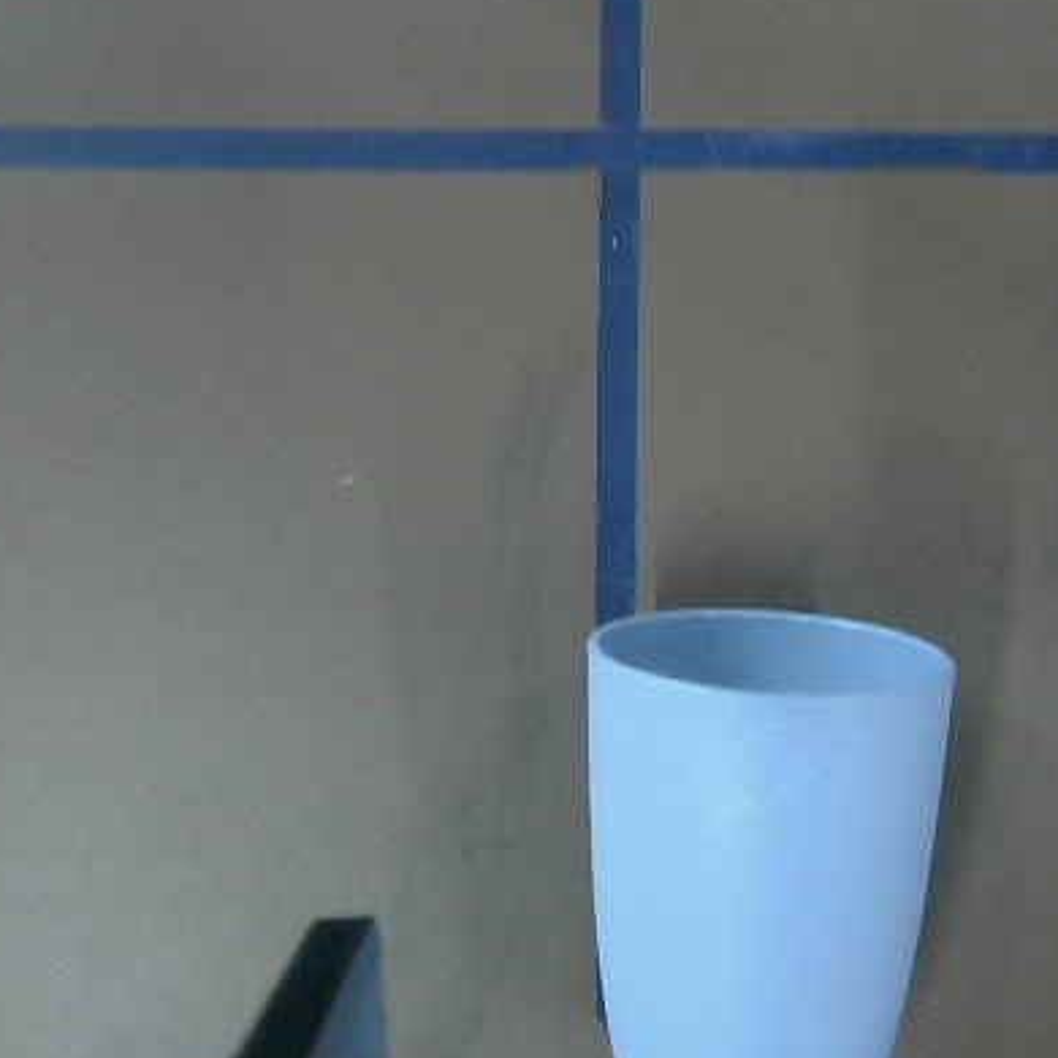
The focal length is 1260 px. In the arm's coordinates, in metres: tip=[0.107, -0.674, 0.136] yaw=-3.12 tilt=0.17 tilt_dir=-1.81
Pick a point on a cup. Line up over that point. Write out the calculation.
Cup: at (766, 902)
Going straight down, the gripper lands at: (710, 814)
Gap right in the image ~ 0.011 m
Gap up in the image ~ -0.017 m
Image right, in the arm's axes = (cos(yaw), sin(yaw)) = (cos(-3.12), sin(-3.12)) = (-1.000, -0.022)
Image up, in the arm's axes = (-sin(yaw), cos(yaw)) = (0.022, -1.000)
Move = gap right * image right + gap up * image up = 0.011 * (-1.000, -0.022) + (-0.017) * (0.022, -1.000) = (-0.011, 0.017) m
Target = tip + move = (0.107, -0.674) + (-0.011, 0.017) = (0.096, -0.657) m
Distance to move = sqrt((-0.011)**2 + 0.017**2) = 0.02025 m
Already lined up (within 0.02 m)? 0.02025 >= 0.02, so no
